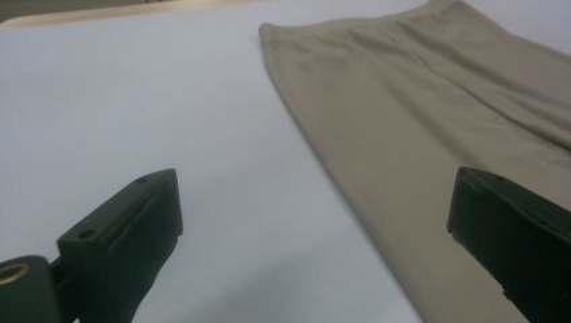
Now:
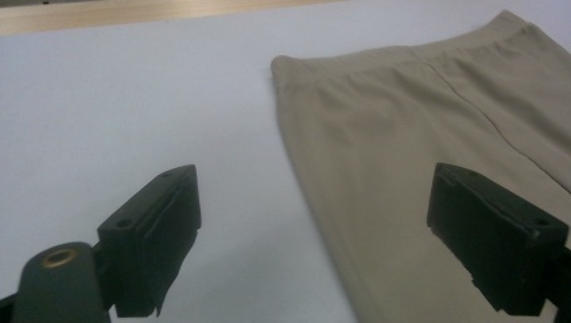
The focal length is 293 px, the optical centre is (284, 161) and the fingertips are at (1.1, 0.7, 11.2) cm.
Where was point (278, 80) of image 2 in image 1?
[264, 39]
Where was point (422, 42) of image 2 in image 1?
[374, 15]
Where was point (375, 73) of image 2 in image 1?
[335, 32]
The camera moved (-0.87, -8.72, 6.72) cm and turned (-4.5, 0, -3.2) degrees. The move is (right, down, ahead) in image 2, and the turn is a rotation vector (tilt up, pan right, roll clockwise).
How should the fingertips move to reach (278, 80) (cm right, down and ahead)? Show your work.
Same point in image 1: (264, 39)
Lens distortion: small
With the camera's turn undone = (264, 39) rotated by (4.5, 0, 3.2) degrees = (271, 10)
Parallax in y = 10 - 80 = -70 px
Pixels from centre = 10 - 161 = -151 px
Depth = (focal length · move down - pixels from centre · move ahead) / parallax = (293 · (-8.72) - (-151) · 6.72) / (-70) = (-2554.96 - (-1014.72)) / (-70) = -1540.24 / (-70) = 22.0 cm
Right of the camera = (x - centre x) · depth / focal length = (278 - 284) · 22.0 / 293 = -0.5 cm
Down from the camera = (y - centre y) · depth / focal length = (80 - 161) · 22.0 / 293 = -6.1 cm
Offset = (right, down, depth) - fingertips = (-0.5, -6.1, 22.0) - (1.1, 0.7, 11.2) = (-1.6, -6.8, 10.8) cm
Between the fingers? no
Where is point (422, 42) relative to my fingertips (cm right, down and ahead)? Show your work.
Same point in image 1: (374, 15)
Lens distortion: small
With the camera's turn undone = (374, 15) rotated by (4.5, 0, 3.2) degrees = (387, -9)
Parallax in y = -9 - 42 = -51 px
Pixels from centre = -9 - 161 = -170 px
Depth = (focal length · move down - pixels from centre · move ahead) / parallax = (293 · (-8.72) - (-170) · 6.72) / (-51) = (-2554.96 - (-1142.4)) / (-51) = -1412.56 / (-51) = 27.7 cm
Right of the camera = (x - centre x) · depth / focal length = (422 - 284) · 27.7 / 293 = 13.0 cm
Down from the camera = (y - centre y) · depth / focal length = (42 - 161) · 27.7 / 293 = -11.3 cm
Offset = (right, down, depth) - fingertips = (13.0, -11.3, 27.7) - (1.1, 0.7, 11.2) = (11.9, -12.0, 16.5) cm
Between the fingers? no
